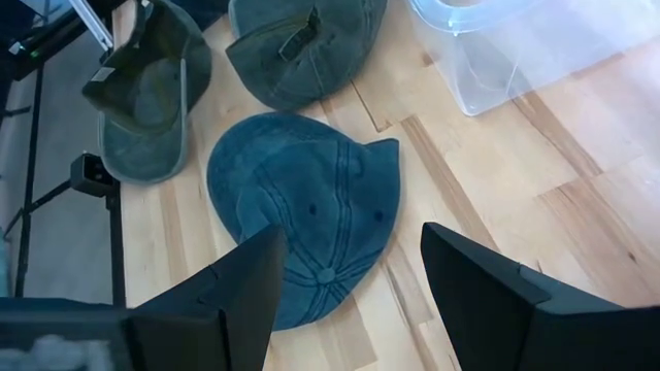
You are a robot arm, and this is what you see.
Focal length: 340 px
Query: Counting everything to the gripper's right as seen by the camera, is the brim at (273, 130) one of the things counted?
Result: no
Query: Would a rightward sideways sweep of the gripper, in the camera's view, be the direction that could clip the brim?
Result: no
